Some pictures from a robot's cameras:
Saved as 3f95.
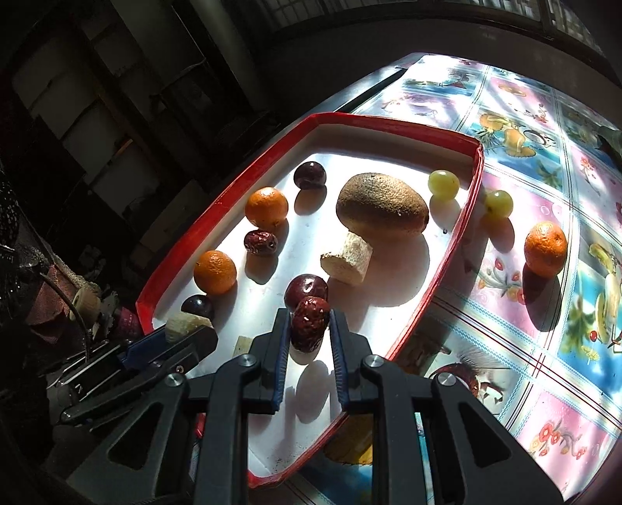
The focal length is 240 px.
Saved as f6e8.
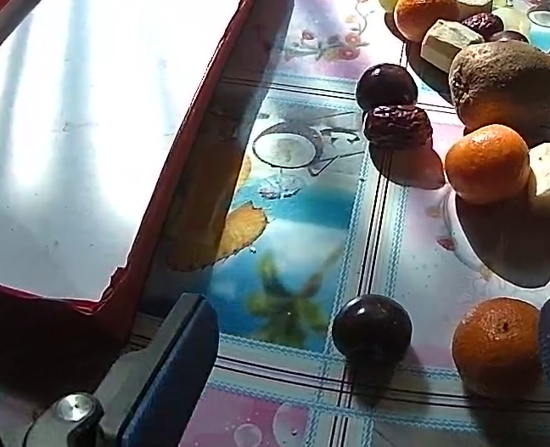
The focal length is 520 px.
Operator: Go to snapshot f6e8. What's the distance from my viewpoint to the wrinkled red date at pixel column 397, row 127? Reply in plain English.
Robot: 230 mm from the camera.
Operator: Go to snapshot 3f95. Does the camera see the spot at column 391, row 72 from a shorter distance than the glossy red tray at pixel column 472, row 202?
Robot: no
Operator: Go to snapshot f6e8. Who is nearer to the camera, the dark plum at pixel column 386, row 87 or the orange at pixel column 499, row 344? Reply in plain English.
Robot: Looks like the orange.
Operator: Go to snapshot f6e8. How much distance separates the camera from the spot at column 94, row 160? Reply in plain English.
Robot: Roughly 255 mm from the viewpoint.
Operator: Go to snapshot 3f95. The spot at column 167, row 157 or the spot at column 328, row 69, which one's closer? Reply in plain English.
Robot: The spot at column 328, row 69, it seems.
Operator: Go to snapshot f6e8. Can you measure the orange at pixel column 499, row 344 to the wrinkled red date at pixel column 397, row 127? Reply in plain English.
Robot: Approximately 114 mm.
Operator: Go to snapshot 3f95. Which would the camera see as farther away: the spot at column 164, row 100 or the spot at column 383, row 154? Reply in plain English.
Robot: I'd go with the spot at column 164, row 100.
